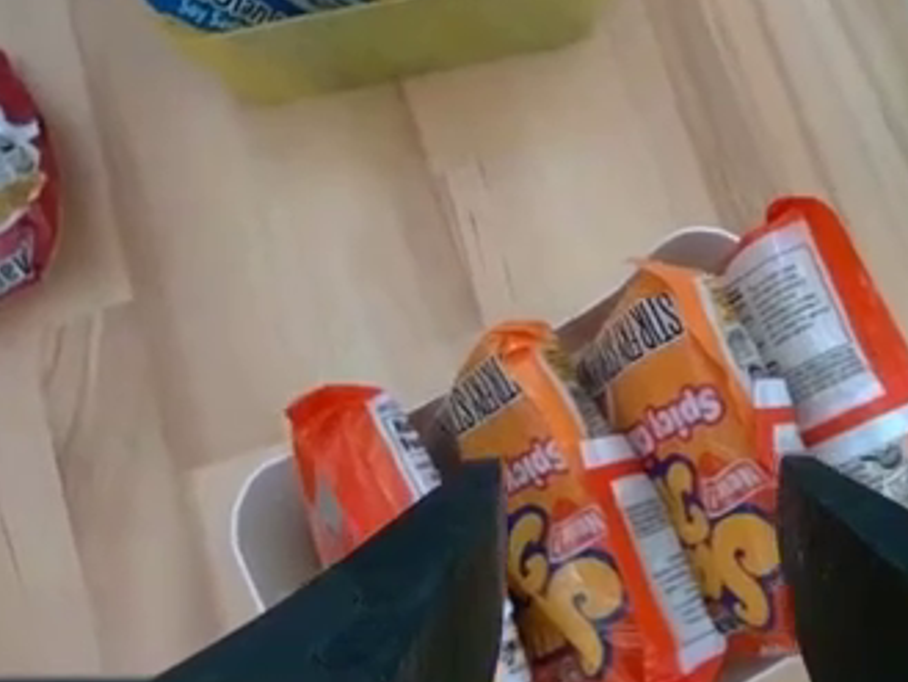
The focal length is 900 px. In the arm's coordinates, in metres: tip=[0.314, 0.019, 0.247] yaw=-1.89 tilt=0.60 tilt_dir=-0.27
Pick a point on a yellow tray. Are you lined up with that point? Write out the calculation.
Yellow tray: at (434, 28)
Where the gripper would land if it went straight down: (625, 527)
Error right in the image ≈ -0.073 m
Error up in the image ≈ 0.201 m
Image right, in the arm's axes = (cos(yaw), sin(yaw)) = (cos(-1.89), sin(-1.89)) = (-0.314, -0.949)
Image up, in the arm's axes = (-sin(yaw), cos(yaw)) = (0.949, -0.314)
Move = error right × image right + error up × image up = -0.073 × (-0.314, -0.949) + 0.201 × (0.949, -0.314) = (0.214, 0.006) m
Goal = tip + move = (0.314, 0.019) + (0.214, 0.006) = (0.528, 0.025) m
Length of the move = √(0.214² + 0.006²) = 0.214 m
Lined up (within 0.02 m)? 0.214 ≥ 0.02, so no
